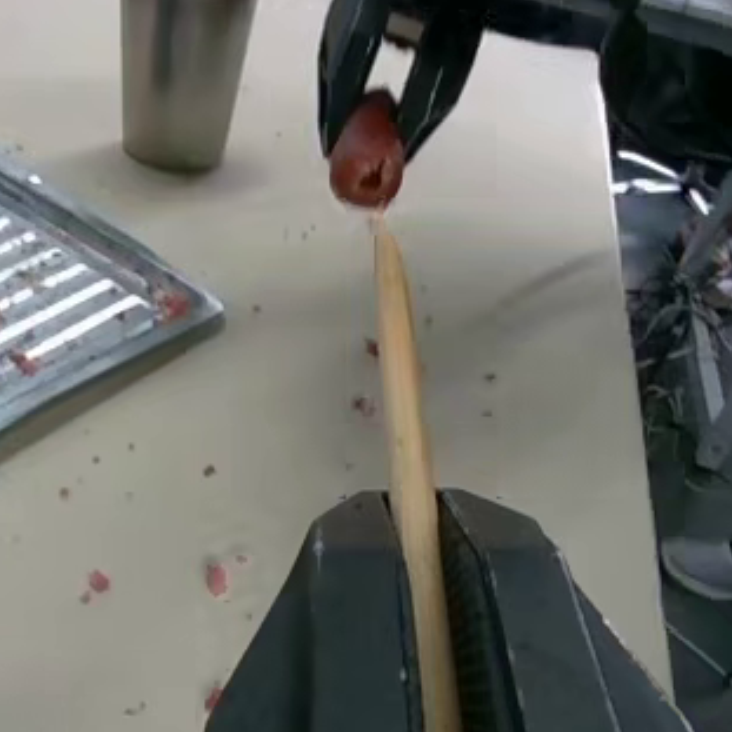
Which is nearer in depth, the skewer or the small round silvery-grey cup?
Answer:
The skewer.
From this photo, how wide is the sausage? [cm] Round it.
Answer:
2 centimeters.
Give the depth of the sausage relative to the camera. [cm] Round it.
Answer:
24 centimeters.
